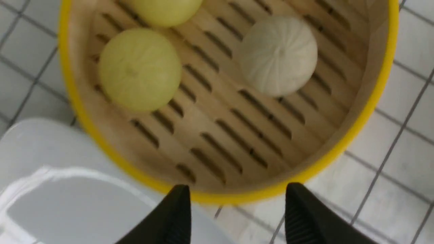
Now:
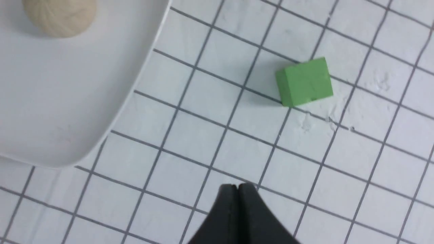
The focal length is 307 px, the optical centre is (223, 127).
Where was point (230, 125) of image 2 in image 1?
out of view
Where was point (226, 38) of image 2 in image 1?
out of view
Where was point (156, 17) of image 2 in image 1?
out of view
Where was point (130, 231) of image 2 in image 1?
out of view
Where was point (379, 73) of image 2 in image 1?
out of view
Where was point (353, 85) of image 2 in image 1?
out of view
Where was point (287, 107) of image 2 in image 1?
out of view
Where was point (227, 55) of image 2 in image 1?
out of view
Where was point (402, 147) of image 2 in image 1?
out of view
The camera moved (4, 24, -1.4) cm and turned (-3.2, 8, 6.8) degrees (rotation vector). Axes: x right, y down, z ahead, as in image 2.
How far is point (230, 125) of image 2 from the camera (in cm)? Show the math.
Same point in image 1: out of view, so can't triangulate
Estimated depth: about 28.6 cm
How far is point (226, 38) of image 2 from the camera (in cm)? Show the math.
Same point in image 1: out of view, so can't triangulate
Estimated depth: about 28.5 cm
